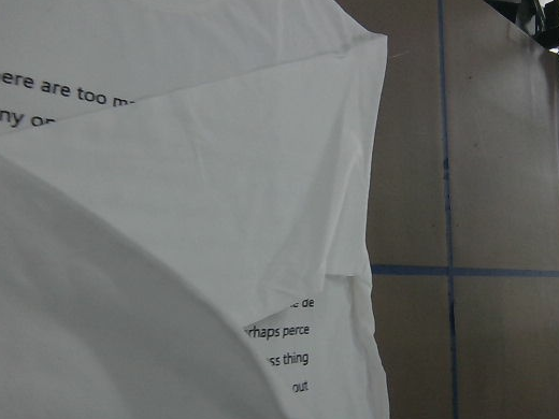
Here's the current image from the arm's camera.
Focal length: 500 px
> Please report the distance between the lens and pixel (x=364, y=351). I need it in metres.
The depth is 0.460 m.
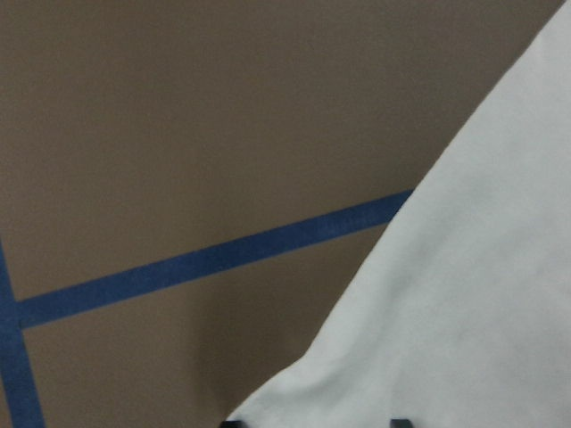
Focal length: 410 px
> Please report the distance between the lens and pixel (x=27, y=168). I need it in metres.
The depth is 0.149 m.
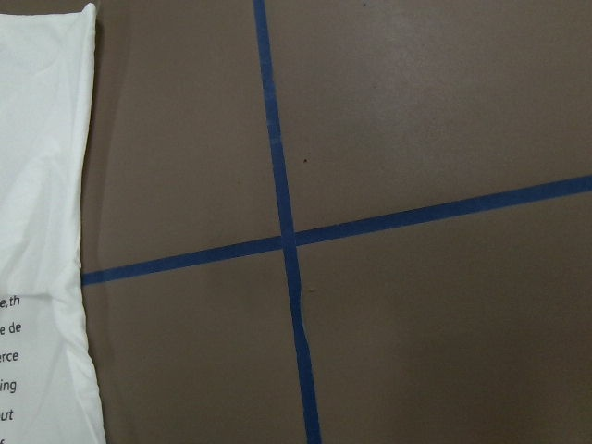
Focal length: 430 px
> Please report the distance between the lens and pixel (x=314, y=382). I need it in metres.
The depth is 0.285 m.
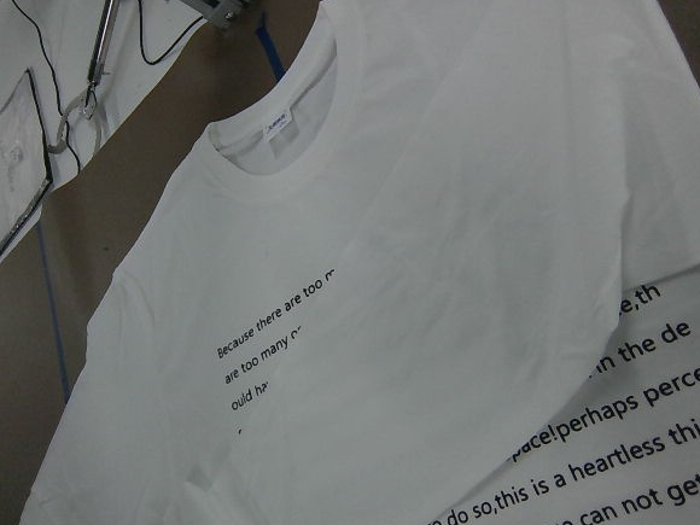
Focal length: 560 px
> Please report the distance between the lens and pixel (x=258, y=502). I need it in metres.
The depth is 0.421 m.
